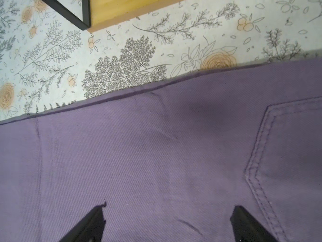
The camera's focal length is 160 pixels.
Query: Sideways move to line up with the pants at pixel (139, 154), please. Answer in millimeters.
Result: left by 37 millimetres
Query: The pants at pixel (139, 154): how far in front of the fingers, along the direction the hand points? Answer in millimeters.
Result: approx. 99 millimetres
